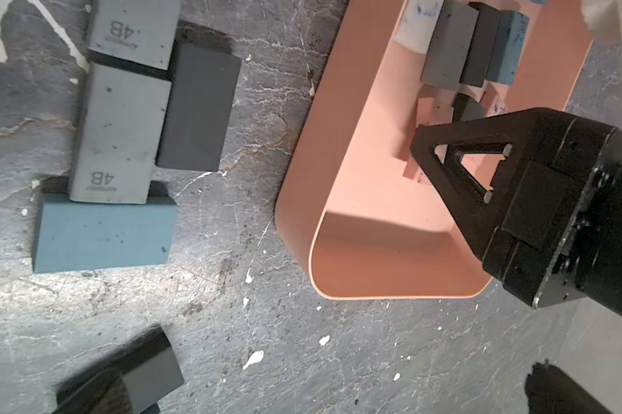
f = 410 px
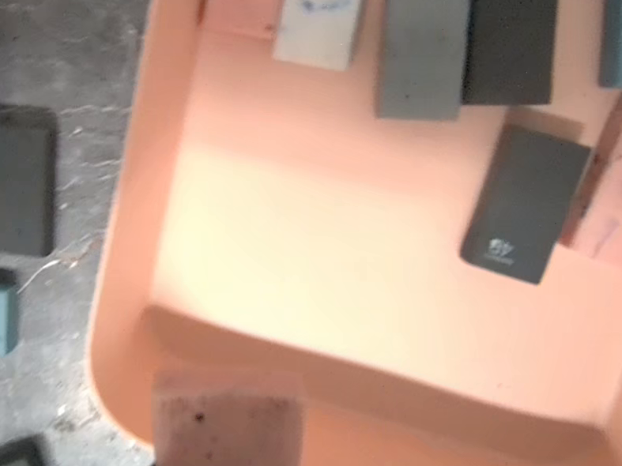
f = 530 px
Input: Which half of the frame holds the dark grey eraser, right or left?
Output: right
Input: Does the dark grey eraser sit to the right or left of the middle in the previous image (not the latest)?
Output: left
